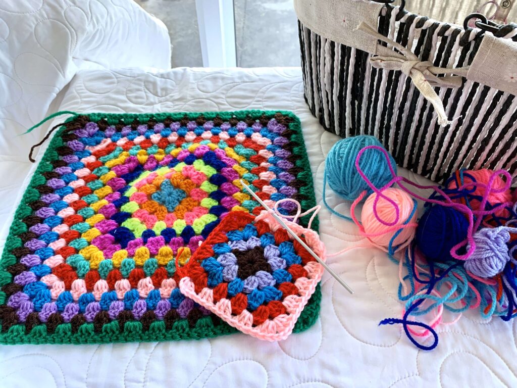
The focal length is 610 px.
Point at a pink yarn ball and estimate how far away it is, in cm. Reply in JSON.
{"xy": [482, 190], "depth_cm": 63.9}
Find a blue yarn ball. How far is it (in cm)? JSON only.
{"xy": [348, 171], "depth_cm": 67.9}
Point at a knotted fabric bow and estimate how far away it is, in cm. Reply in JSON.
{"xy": [415, 70], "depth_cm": 61.4}
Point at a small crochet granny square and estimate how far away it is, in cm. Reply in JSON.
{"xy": [255, 274], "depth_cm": 64.5}
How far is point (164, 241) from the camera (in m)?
0.68
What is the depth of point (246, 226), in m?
0.68
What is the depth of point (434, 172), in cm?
72.2
